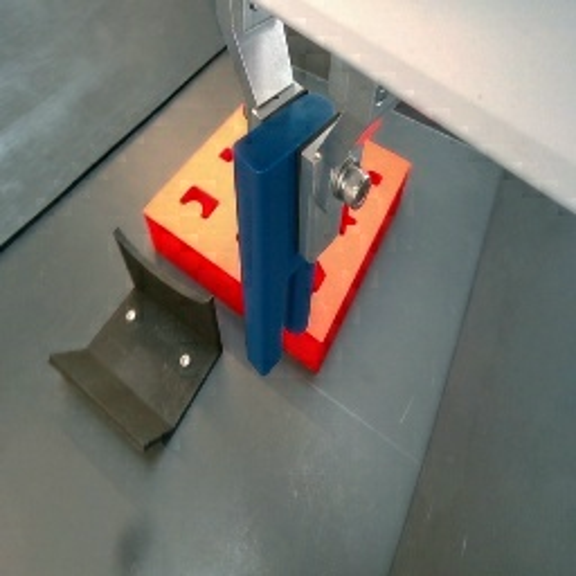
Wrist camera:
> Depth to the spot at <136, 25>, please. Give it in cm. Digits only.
54.0
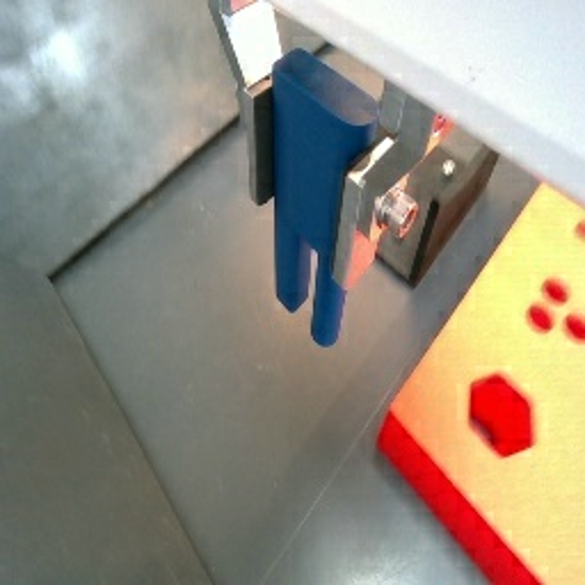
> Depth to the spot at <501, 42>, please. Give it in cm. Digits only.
6.6
